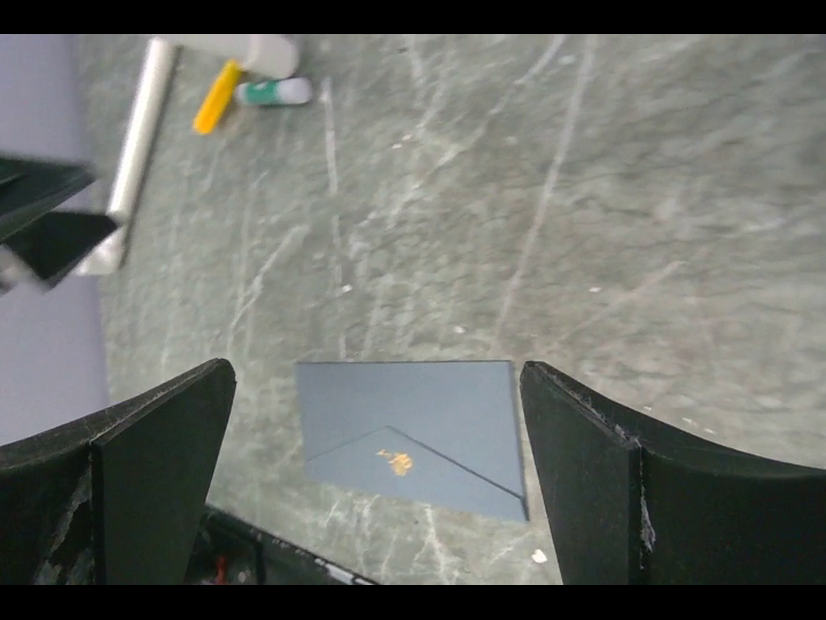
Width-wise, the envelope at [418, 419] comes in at 11.0 cm.
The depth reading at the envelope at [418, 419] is 38.4 cm.
